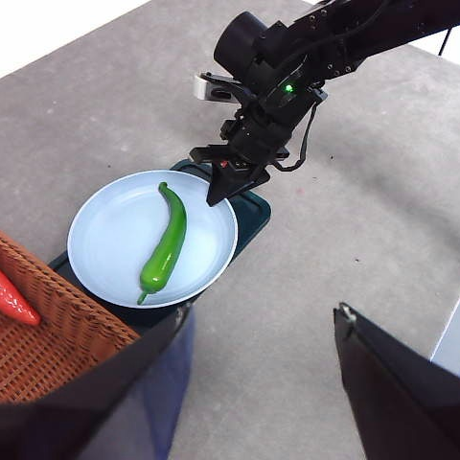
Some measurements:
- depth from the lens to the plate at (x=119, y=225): 55.8 cm.
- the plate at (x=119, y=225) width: 19.8 cm.
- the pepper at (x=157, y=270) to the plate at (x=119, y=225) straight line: 10.1 cm.
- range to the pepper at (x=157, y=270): 49.9 cm.
